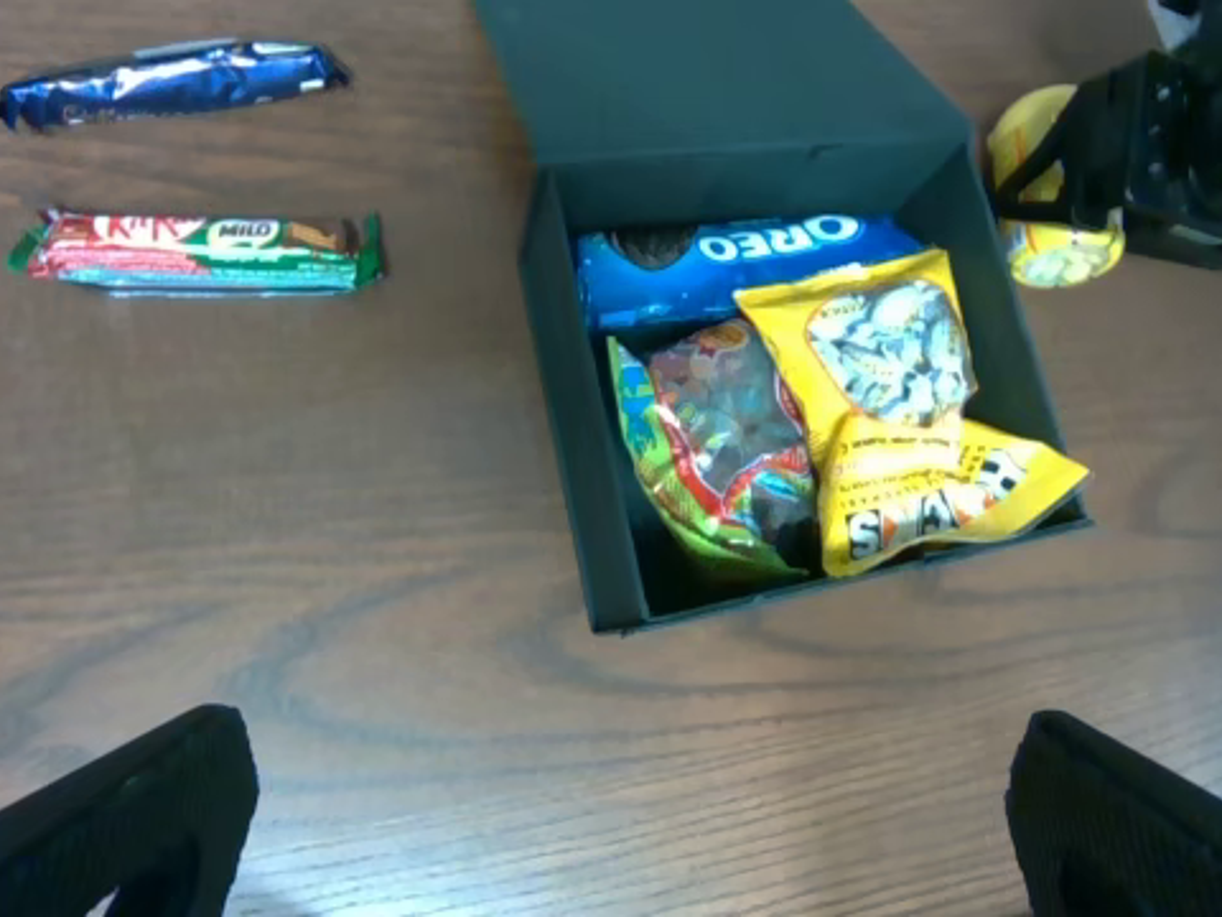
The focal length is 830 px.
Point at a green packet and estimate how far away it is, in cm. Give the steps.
Position in the image: (136, 255)
Edge pixels: (195, 294), (196, 218)
Size in the image = sqrt((196 - 195)^2 + (294 - 218)^2) = 76 px
Physical size ≈ 3.3 cm
Distance = focal length * physical size / size in the image = 830 * 3.3 / 76 = 36.0 cm
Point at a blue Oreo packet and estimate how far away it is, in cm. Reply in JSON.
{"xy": [660, 276], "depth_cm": 35.7}
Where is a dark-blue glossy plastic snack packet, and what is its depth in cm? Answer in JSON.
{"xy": [220, 75], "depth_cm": 35.7}
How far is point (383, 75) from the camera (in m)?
0.398
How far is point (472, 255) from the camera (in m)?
0.387
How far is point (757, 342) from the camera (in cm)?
36.8
